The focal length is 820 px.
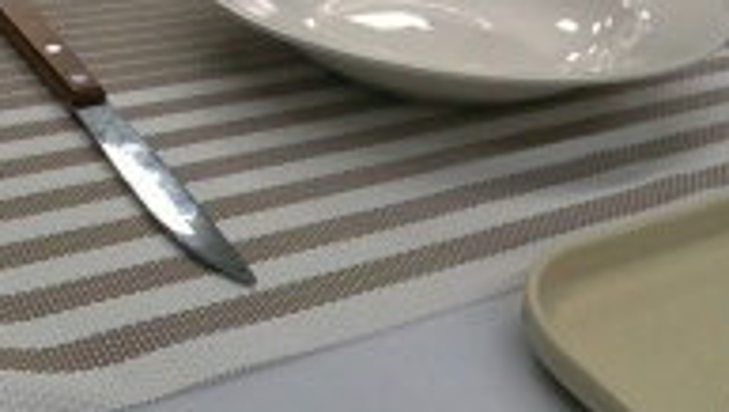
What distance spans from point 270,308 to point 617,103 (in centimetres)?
19.6

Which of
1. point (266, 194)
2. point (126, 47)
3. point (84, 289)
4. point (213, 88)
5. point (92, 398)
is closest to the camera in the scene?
point (92, 398)

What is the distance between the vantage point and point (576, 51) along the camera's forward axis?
367 mm

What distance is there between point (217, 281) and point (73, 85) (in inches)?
4.31

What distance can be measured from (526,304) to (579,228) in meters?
0.067

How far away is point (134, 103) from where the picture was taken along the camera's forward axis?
29.4 cm

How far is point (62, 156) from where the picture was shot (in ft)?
0.841

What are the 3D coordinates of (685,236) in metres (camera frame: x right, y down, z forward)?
(0.091, 0.010, 0.254)

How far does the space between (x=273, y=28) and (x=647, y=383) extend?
0.522 feet

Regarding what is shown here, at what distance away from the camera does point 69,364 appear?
0.584 feet

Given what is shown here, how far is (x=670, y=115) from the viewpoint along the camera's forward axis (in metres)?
0.347

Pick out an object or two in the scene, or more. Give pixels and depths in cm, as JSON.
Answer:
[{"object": "wood-handled knife", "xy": [122, 137], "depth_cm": 26.4}, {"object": "striped placemat", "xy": [345, 221], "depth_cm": 24.8}]

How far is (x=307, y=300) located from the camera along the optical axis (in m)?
0.213

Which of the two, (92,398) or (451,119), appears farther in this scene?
(451,119)

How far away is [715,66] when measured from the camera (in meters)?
0.399

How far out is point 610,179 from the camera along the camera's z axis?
29.3cm

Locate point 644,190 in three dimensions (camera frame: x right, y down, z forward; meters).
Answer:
(0.091, -0.004, 0.290)

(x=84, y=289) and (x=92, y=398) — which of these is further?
(x=84, y=289)
